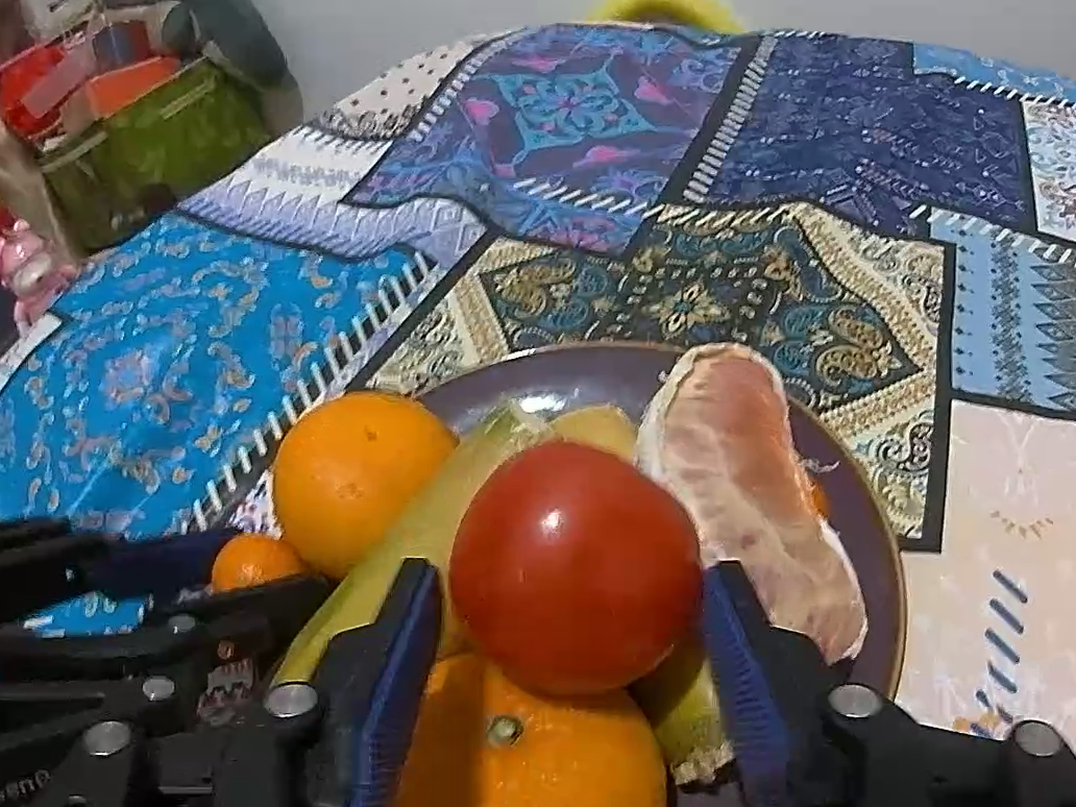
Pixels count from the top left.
In a horizontally mirrored copy of this shot, the peeled citrus segment at (716, 439) sits on which side of the small orange at (357, 458), right or left? left
If x were measured rightward from the left edge, which of the small orange at (357, 458) and the image centre would have the higher x, the object or the centre? the centre
If depth keying removed only the more distant of the peeled citrus segment at (716, 439) and the red tomato at (577, 561), would the red tomato at (577, 561) stay in the picture? yes
Assuming identical actual sizes, which would cover fewer pixels: the peeled citrus segment at (716, 439) or the red tomato at (577, 561)? the peeled citrus segment
